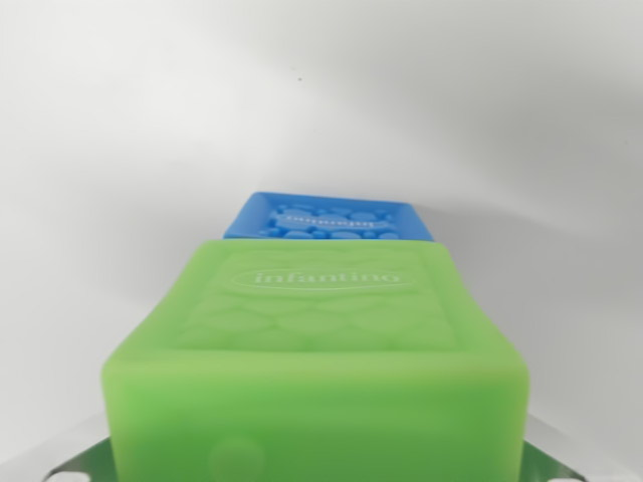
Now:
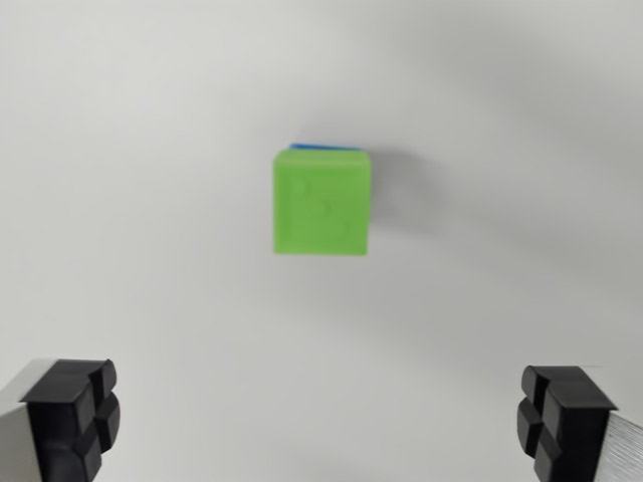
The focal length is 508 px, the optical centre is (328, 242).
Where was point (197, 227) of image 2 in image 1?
[67, 368]
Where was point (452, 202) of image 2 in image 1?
[610, 318]
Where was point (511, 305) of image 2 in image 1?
out of view
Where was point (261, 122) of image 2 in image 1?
[192, 150]
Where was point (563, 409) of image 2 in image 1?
on the gripper
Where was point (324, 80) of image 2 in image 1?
[333, 56]
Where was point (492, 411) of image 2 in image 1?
out of view
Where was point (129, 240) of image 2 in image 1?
out of view
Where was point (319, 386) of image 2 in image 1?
out of view
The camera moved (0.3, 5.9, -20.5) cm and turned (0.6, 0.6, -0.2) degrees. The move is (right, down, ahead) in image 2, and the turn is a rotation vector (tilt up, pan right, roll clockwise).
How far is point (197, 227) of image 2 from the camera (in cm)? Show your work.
Same point in image 1: (67, 368)
Lens distortion: small
Without the rotation = (67, 368) rotated by (-0.6, -0.6, 0.2) degrees = (59, 373)
Parallax in y = 373 - 227 = 146 px
Pixels from centre = 373 - 242 = 131 px
Depth = (focal length · move down - pixels from centre · move ahead) / parallax = (508 · 5.9 - 131 · (-20.5)) / 146 = (2997.2 - (-2685.5)) / 146 = 5682.7 / 146 = 38.9 cm
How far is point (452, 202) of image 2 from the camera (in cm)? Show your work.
Same point in image 1: (610, 318)
Lens distortion: small
Without the rotation = (610, 318) rotated by (-0.6, -0.6, 0.2) degrees = (603, 324)
Parallax in x = 603 - 452 = 151 px
Pixels from centre = 603 - 328 = 275 px
Depth = (focal length · move right - pixels from centre · move ahead) / parallax = (508 · 0.3 - 275 · (-20.5)) / 151 = (152.4 - (-5637.5)) / 151 = 5789.9 / 151 = 38.3 cm
